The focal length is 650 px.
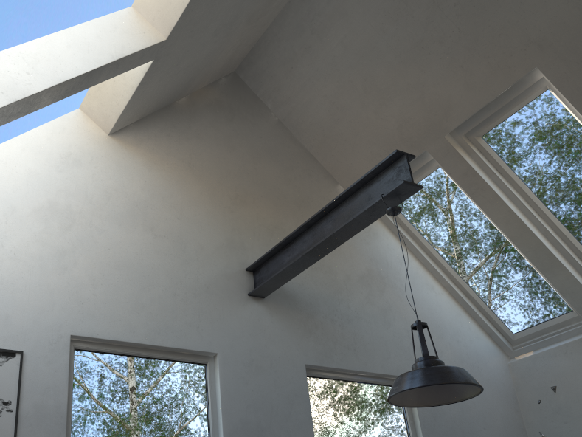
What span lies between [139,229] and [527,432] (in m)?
3.58

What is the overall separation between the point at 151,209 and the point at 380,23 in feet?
6.89

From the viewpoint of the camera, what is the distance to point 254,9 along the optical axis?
4.55 m

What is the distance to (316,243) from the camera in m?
4.06

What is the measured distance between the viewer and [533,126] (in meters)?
4.82

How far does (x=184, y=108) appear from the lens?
502 centimetres

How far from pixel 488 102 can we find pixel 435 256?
5.04 feet

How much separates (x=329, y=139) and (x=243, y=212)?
110 centimetres

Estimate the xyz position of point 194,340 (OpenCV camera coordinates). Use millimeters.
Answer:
(-629, 786, 4081)

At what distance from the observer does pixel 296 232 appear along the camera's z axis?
4190 millimetres

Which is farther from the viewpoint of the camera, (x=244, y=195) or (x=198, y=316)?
(x=244, y=195)

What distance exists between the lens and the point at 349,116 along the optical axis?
5.27 m

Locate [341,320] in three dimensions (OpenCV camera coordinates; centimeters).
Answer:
(36, 77, 490)

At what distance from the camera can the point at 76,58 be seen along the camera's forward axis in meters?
3.32

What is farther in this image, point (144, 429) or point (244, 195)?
point (244, 195)

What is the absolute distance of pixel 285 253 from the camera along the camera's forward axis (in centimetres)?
433

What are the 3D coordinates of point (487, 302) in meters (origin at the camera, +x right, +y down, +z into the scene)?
(1.66, 0.72, 5.77)

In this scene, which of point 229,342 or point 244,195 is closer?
point 229,342

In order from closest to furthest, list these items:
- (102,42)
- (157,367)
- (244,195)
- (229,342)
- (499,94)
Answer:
(102,42), (157,367), (229,342), (499,94), (244,195)

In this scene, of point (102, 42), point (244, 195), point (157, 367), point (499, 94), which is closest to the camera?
point (102, 42)

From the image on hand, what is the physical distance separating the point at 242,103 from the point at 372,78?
1101 millimetres

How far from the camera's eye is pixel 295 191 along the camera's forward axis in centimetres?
529

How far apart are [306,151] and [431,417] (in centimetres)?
234
